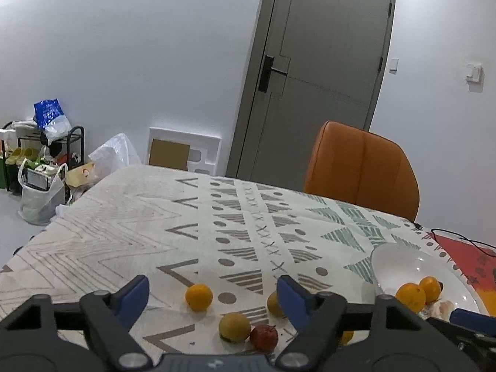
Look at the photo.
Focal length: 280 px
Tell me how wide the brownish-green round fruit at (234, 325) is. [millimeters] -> 27
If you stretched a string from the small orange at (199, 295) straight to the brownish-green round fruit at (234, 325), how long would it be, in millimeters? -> 44
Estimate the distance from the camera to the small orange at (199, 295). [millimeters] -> 243
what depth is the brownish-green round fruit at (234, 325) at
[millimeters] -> 217
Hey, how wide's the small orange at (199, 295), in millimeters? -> 25
